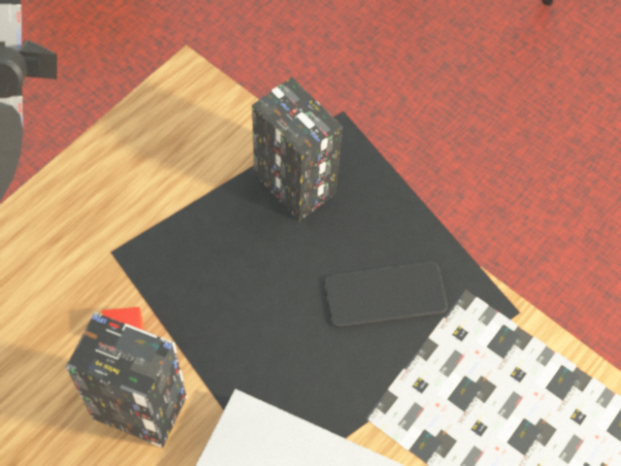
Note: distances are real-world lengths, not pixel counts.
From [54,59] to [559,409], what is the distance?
2.286 ft

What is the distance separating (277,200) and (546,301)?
3.549ft

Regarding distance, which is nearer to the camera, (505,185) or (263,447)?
(263,447)

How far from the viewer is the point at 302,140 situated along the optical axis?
122.1 centimetres

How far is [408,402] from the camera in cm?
125.0

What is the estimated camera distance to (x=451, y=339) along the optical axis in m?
1.288

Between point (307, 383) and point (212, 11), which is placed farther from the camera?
point (212, 11)

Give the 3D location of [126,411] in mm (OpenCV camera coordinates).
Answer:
(-197, 191, 1133)

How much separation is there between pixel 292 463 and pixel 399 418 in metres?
0.145

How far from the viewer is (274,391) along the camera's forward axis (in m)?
1.251

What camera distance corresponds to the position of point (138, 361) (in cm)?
107.7

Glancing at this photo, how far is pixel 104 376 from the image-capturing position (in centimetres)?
106.9

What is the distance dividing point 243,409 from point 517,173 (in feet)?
4.533

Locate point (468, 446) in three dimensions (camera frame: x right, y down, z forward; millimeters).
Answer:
(183, 247, 1228)

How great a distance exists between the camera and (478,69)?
8.379ft

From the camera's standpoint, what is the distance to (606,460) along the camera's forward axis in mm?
1225

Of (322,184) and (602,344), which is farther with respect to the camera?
(602,344)

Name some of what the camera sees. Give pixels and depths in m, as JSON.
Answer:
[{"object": "box", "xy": [296, 148], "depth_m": 1.216}]
